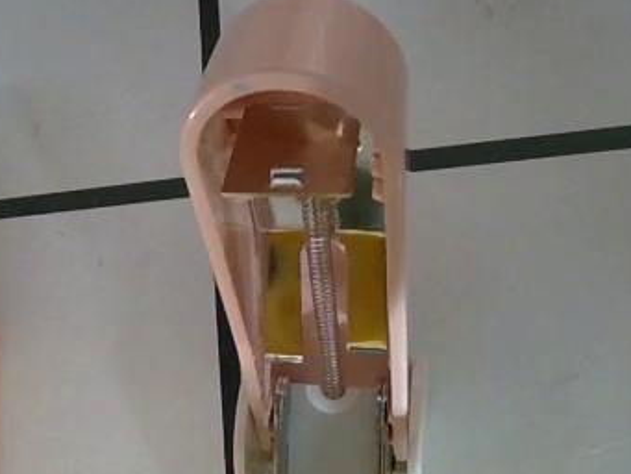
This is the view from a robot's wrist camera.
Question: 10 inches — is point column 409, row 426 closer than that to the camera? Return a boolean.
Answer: True

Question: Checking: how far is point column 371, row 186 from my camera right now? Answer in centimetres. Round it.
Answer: 8 centimetres

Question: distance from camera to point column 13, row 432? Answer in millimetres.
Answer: 136 millimetres

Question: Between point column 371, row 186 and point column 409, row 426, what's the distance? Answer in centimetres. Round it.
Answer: 5 centimetres

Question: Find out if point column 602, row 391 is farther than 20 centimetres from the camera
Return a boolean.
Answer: False

